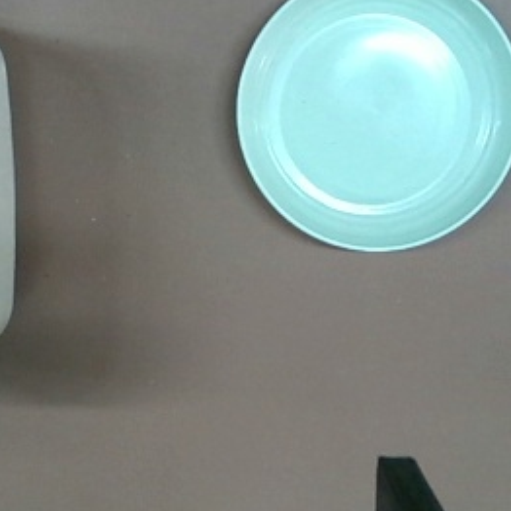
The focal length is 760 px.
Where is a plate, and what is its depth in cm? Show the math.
Location: (383, 84)
Edge pixels: (278, 210), (483, 6)
Span in the image = √((483 - 278)² + (210 - 6)²) = 289 px
Actual span ≈ 19.9 cm
Distance = focal length × actual span / span in the image = 760 × 19.9 / 289 = 52.3 cm
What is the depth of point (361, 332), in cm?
57.0
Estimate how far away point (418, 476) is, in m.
0.137
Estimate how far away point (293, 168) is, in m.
0.547
